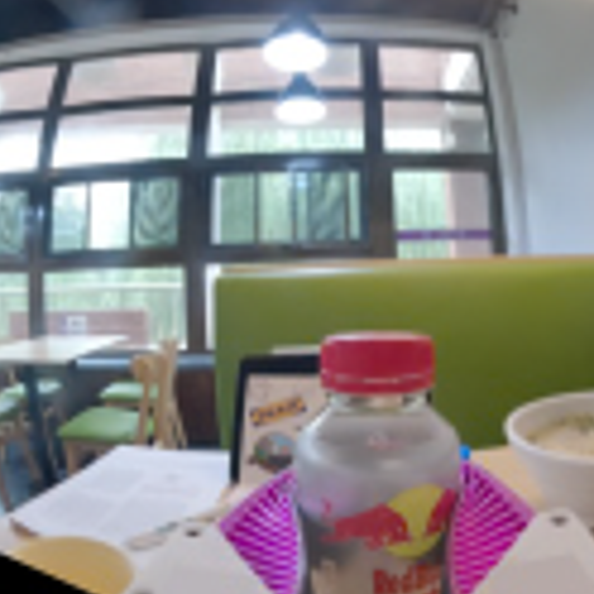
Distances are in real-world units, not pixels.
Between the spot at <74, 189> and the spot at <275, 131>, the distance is 1.65 metres.
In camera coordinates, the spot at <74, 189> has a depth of 2.87 metres.
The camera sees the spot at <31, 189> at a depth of 2.83 metres.
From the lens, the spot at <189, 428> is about 2.75 metres away.
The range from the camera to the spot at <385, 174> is 2.71 metres.
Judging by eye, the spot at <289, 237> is 2.80 metres from the camera.
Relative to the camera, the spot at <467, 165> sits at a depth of 2.65 metres.
